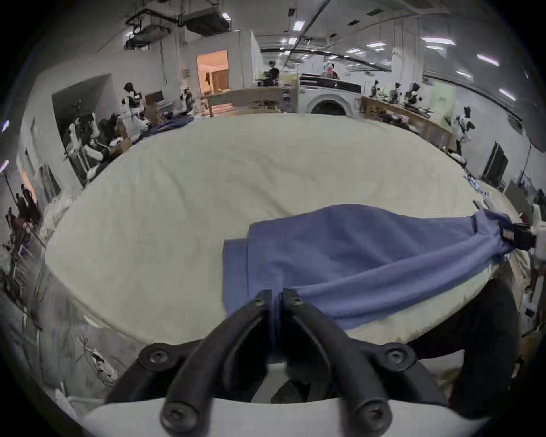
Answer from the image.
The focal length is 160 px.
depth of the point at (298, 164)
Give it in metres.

0.326 metres

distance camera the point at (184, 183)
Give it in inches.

11.4 inches

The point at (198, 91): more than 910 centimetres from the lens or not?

No

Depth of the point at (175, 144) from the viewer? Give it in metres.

0.483 metres

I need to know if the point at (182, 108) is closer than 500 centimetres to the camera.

Yes

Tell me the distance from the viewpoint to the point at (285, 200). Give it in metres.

0.246 metres

